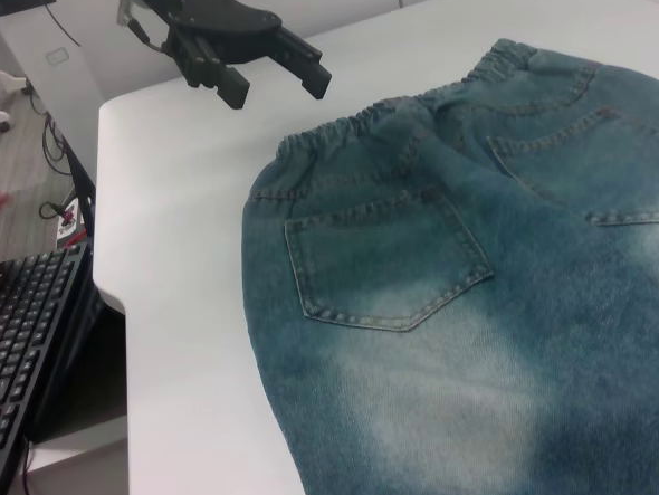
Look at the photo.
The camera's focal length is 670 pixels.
<question>Find the waistband. Give the pixel, then the depth in cm.</question>
<answer>(409, 116), 56.2 centimeters</answer>
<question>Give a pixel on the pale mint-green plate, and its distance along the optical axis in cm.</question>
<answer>no pale mint-green plate in view</answer>
